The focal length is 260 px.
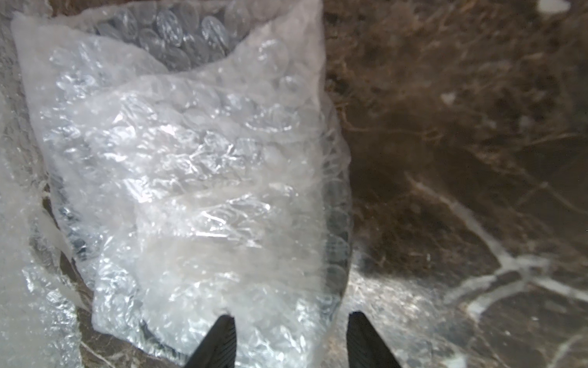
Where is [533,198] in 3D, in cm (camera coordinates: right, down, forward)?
(7.6, 0.4, 8.4)

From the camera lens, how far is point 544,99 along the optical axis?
0.077 meters

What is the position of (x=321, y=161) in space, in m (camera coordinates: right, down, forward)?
(0.009, -0.007, 0.081)

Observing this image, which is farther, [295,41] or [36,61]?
[36,61]

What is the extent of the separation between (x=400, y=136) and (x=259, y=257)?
0.210ft

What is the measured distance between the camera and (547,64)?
7.4cm

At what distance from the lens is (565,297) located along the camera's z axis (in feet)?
0.292

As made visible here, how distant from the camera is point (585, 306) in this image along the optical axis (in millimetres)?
88

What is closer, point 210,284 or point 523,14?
point 523,14

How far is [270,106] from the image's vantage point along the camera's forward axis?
3.06 inches

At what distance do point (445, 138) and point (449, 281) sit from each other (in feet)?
0.165

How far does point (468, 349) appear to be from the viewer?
105 mm

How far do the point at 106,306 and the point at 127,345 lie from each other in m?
0.087

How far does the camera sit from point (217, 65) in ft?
0.260

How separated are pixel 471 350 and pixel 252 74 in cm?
12.5

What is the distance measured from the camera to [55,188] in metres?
0.131

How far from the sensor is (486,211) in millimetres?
90

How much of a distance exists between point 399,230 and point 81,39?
0.438ft

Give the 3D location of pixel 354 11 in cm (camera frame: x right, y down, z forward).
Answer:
(2.0, -5.3, 8.6)

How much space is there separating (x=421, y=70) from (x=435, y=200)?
0.041 m
